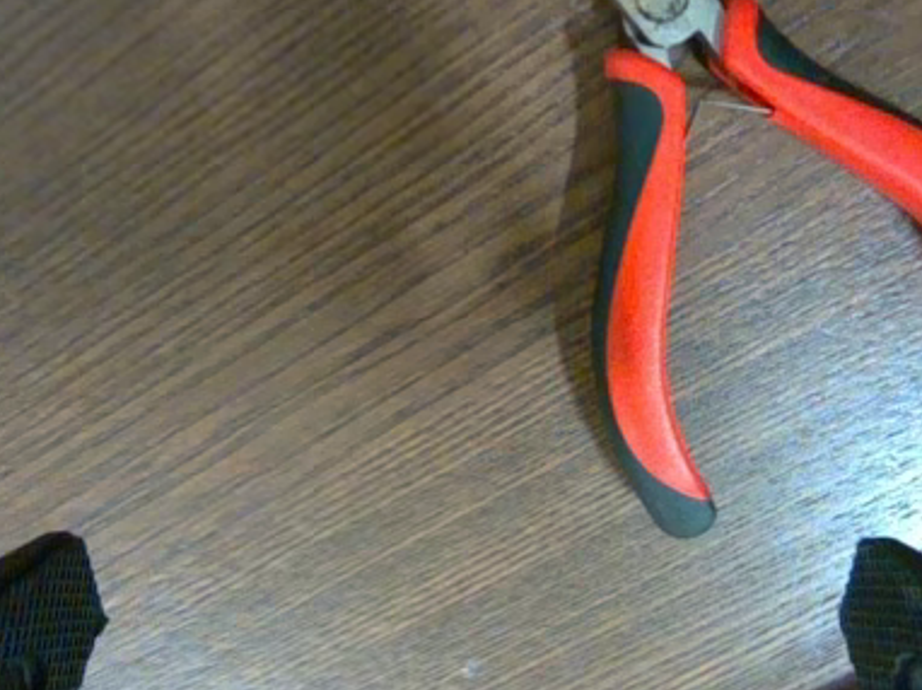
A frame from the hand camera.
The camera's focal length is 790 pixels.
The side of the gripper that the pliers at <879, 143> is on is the right.
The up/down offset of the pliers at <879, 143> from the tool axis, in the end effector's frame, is 0.04 metres up.
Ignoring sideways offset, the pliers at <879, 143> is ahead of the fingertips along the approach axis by 0.05 metres.
